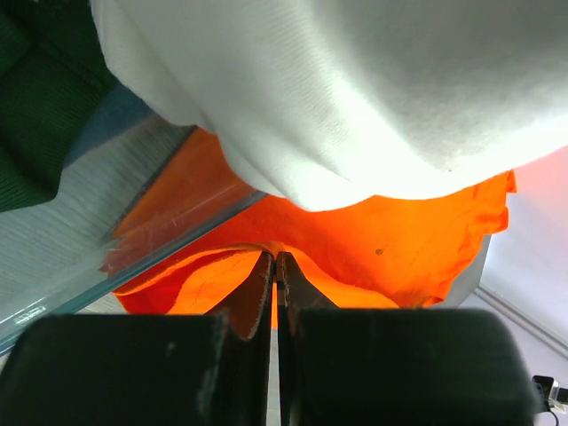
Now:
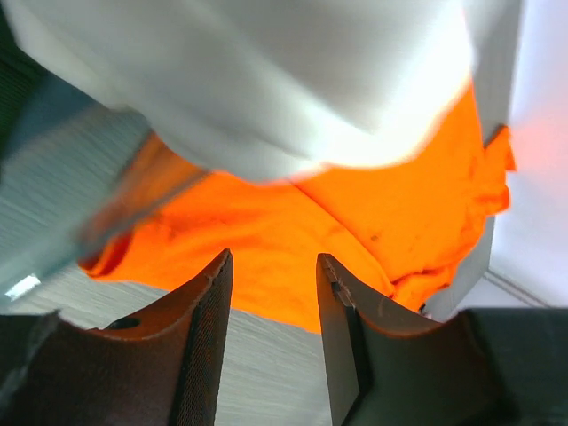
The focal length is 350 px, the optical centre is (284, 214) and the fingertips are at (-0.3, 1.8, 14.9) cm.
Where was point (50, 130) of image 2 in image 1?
[100, 144]
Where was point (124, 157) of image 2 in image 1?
[156, 163]
